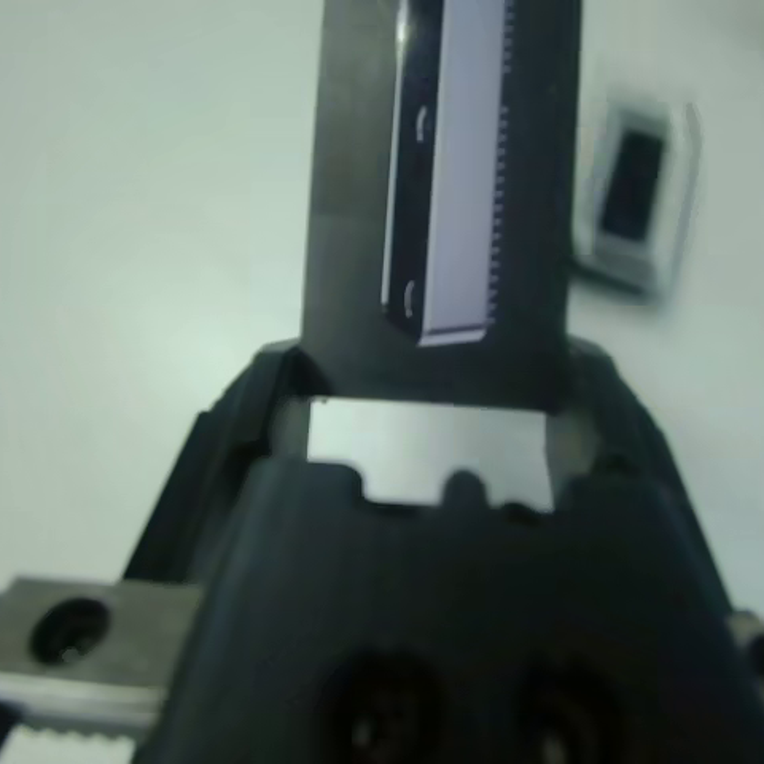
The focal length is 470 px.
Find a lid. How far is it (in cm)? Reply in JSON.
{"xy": [456, 174], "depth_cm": 9.6}
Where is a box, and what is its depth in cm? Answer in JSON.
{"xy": [640, 201], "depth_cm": 20.7}
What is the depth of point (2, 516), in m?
0.161
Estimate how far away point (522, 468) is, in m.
0.183
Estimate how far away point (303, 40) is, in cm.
24.8
